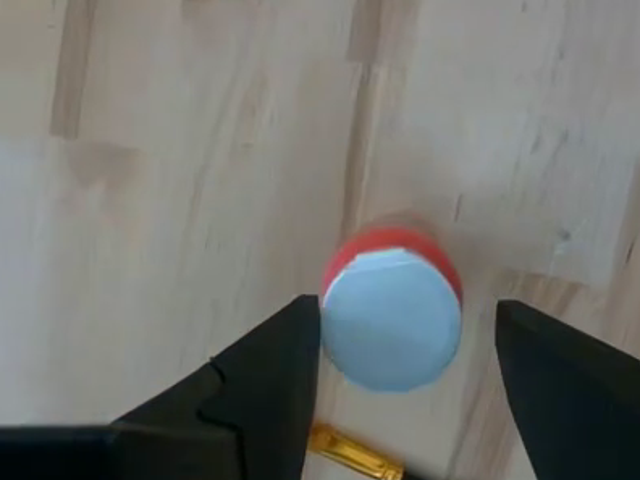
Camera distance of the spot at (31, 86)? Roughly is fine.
0.21 m
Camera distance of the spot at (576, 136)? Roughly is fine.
0.18 m
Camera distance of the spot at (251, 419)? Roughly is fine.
0.07 m
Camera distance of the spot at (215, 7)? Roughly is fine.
0.19 m
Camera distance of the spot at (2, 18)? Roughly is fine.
0.21 m
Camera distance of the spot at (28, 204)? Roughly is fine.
0.21 m
